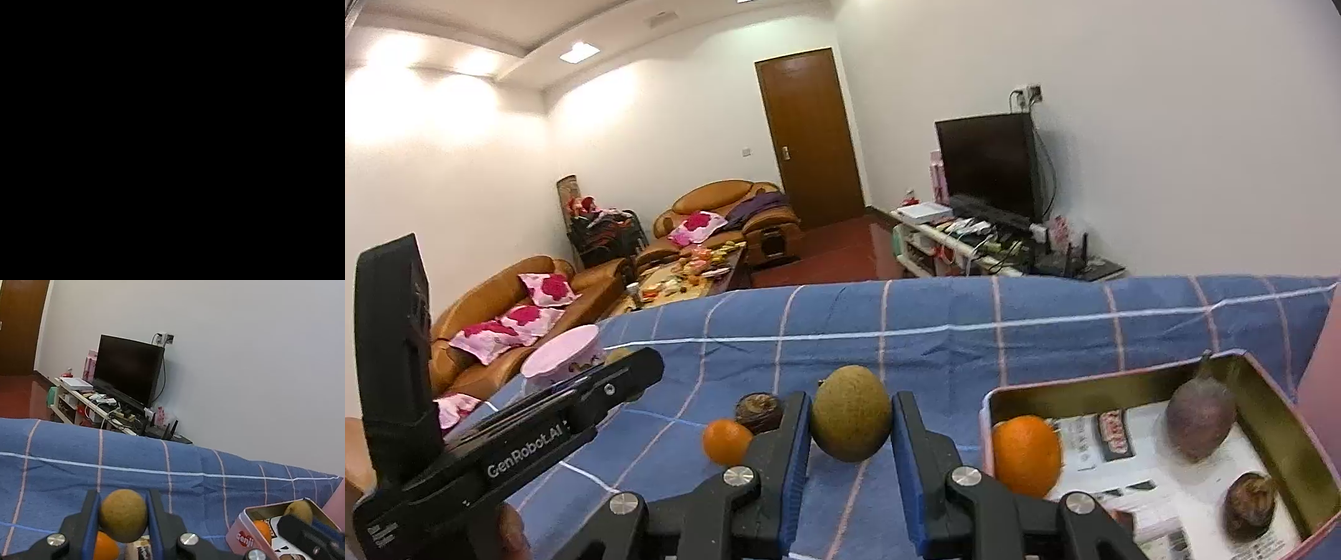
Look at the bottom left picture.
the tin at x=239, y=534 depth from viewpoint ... 24.1 cm.
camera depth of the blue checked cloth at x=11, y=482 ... 20.2 cm.
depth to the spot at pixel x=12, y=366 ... 325.4 cm.
